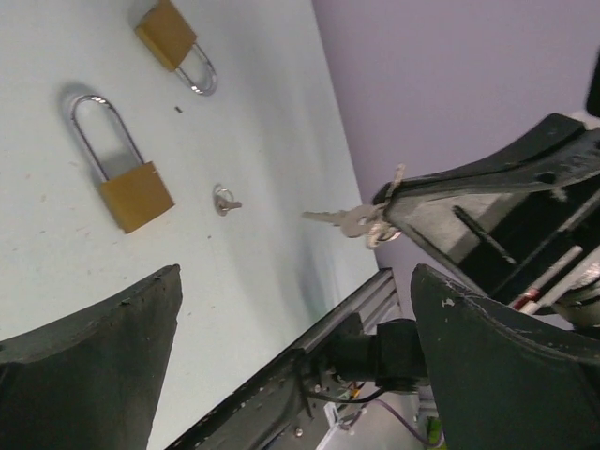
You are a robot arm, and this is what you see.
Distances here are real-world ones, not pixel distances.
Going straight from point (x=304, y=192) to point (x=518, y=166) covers 42 centimetres.
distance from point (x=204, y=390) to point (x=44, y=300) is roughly 17 centimetres
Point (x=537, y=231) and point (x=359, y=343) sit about 38 centimetres from each other.
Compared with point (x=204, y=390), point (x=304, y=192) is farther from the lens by 23 centimetres.
